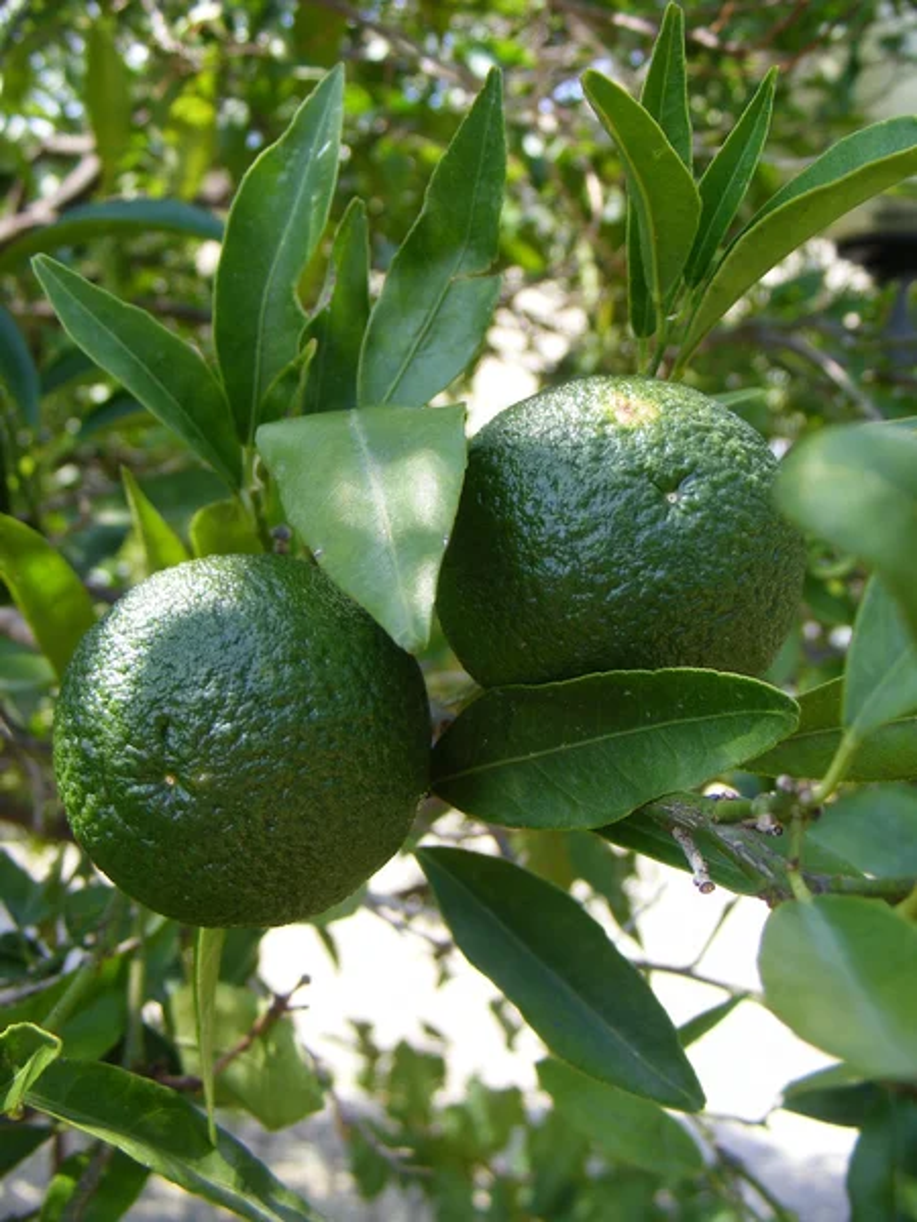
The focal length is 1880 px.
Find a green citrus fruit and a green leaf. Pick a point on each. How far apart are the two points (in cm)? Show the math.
Green citrus fruit: at (239, 744), depth ≈ 27.8 cm
Green leaf: at (276, 249), depth ≈ 34.0 cm
Gap across the image ≈ 8.5 cm
Depth gap = 34.0 - 27.8 = 6.2 cm
Total distance = sqrt(gap across the image^2 + depth gap^2) = sqrt(8.5^2 + 6.2^2) = 10.5 cm
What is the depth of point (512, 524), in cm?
28.7
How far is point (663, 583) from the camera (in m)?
0.279
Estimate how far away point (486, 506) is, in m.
0.291
